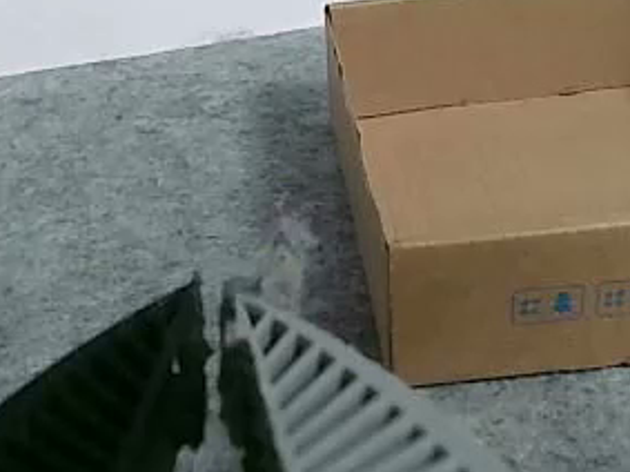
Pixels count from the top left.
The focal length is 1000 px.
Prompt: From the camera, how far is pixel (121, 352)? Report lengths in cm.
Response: 11.3 cm

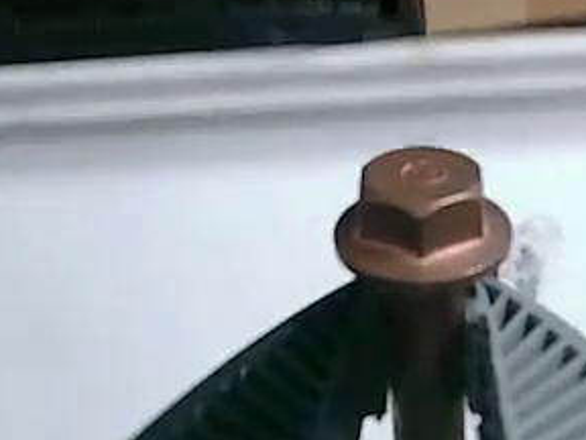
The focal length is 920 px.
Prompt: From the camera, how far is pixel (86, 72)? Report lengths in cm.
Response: 51.4 cm

